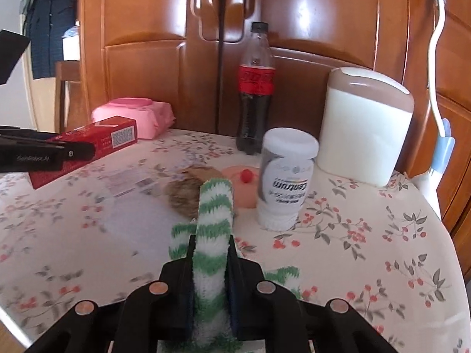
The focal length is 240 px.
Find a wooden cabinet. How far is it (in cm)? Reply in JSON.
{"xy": [171, 25], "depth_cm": 42.9}
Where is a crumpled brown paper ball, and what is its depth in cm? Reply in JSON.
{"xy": [187, 191], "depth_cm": 24.7}
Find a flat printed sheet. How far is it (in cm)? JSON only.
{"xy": [129, 198], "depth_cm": 32.0}
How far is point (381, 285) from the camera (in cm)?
19.1
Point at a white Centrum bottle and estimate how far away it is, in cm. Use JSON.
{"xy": [285, 179], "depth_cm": 22.8}
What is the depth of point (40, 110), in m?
1.487
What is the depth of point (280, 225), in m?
0.265
